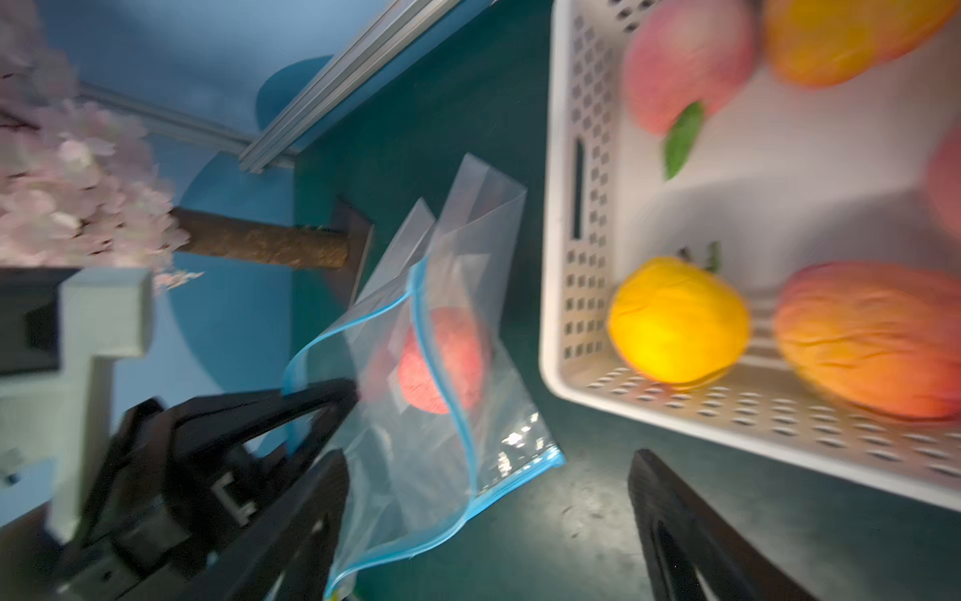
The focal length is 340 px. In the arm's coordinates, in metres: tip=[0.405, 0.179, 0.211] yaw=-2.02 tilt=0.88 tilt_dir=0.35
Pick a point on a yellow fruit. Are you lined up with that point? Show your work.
Yellow fruit: pixel (678, 322)
Where the gripper would land if it went straight down: (624, 402)
Offset right in the image ≈ 0.026 m
Offset up in the image ≈ 0.040 m
Image right, in the arm's axes = (cos(yaw), sin(yaw)) = (cos(-2.02), sin(-2.02)) = (-0.434, -0.901)
Image up, in the arm's axes = (-sin(yaw), cos(yaw)) = (0.901, -0.434)
Move = offset right × image right + offset up × image up = 0.026 × (-0.434, -0.901) + 0.040 × (0.901, -0.434) = (0.025, -0.041) m
Goal = tip + move = (0.405, 0.179) + (0.025, -0.041) = (0.430, 0.138) m
Distance to move = √(0.025² + (-0.041)²) = 0.048 m
Lined up (within 0.02 m)? 0.048 ≥ 0.02, so no
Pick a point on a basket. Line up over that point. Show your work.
Basket: pixel (796, 184)
Where the gripper would land if it went straight down: (624, 402)
Offset right in the image ≈ 0.078 m
Offset up in the image ≈ 0.117 m
Image right, in the arm's axes = (cos(yaw), sin(yaw)) = (cos(-2.02), sin(-2.02)) = (-0.434, -0.901)
Image up, in the arm's axes = (-sin(yaw), cos(yaw)) = (0.901, -0.434)
Move = offset right × image right + offset up × image up = 0.078 × (-0.434, -0.901) + 0.117 × (0.901, -0.434) = (0.072, -0.121) m
Goal = tip + move = (0.405, 0.179) + (0.072, -0.121) = (0.477, 0.058) m
Distance to move = √(0.072² + (-0.121)²) = 0.141 m
Already lined up (within 0.02 m)? 0.141 ≥ 0.02, so no
